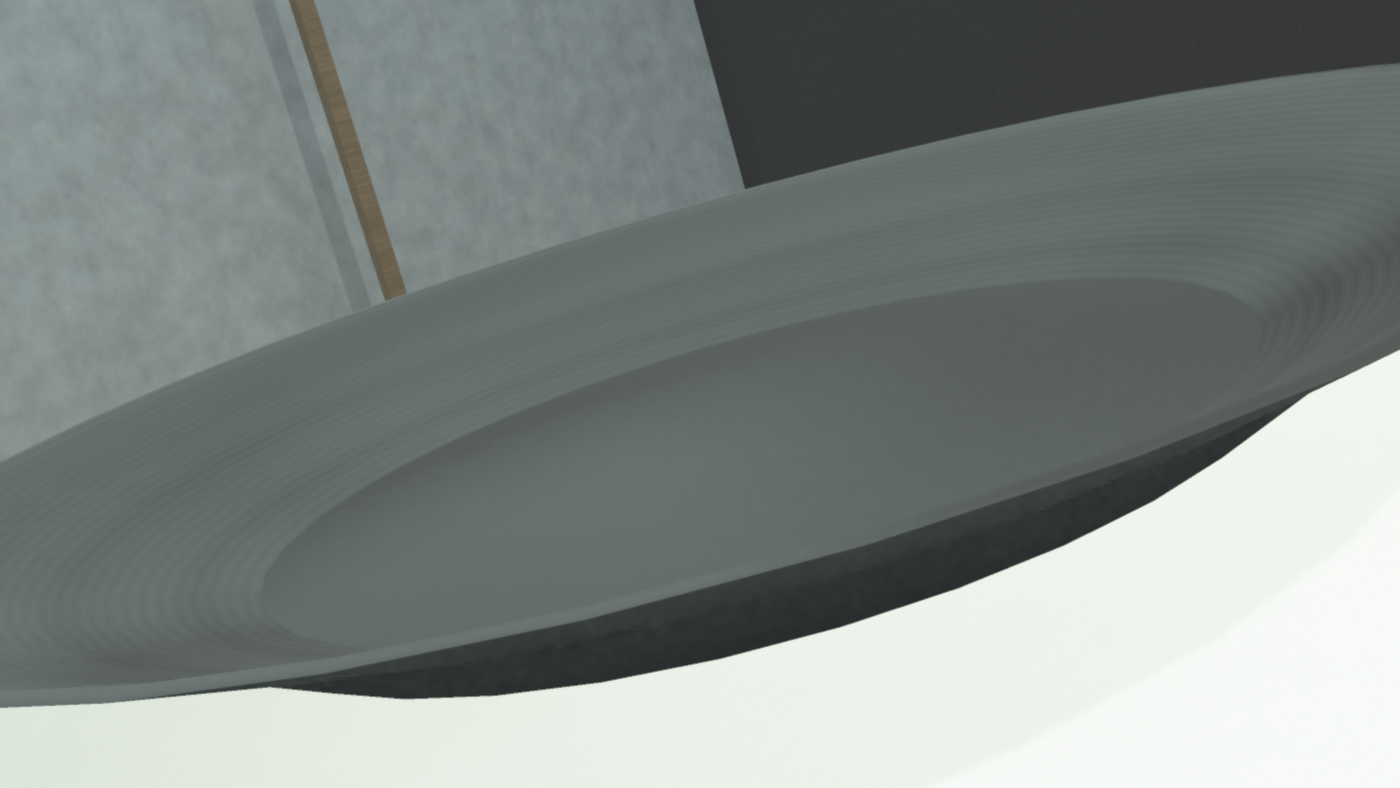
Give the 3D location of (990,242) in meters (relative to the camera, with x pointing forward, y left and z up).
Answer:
(0.292, -0.046, 0.024)

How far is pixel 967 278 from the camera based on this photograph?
286 mm

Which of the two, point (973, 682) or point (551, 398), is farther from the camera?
point (551, 398)

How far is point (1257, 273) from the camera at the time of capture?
0.23 meters

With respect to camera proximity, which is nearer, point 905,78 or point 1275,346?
point 1275,346

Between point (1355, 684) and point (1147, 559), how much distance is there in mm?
35

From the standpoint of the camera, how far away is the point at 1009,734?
0.14 m

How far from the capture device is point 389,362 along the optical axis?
304mm

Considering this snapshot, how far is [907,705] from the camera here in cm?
14.9

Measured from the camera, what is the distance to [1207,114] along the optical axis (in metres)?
0.29

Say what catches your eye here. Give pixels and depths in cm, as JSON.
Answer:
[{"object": "plate", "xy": [720, 413], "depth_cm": 24.9}]

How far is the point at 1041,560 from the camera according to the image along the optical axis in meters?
0.17

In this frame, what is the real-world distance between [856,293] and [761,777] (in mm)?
161

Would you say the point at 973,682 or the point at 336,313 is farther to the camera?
the point at 336,313

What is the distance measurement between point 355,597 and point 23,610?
37mm

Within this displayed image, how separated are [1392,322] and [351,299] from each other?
354.4 centimetres

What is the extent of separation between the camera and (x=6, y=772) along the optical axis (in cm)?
19.7

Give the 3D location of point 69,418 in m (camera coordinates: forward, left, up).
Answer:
(3.160, 1.078, -0.042)
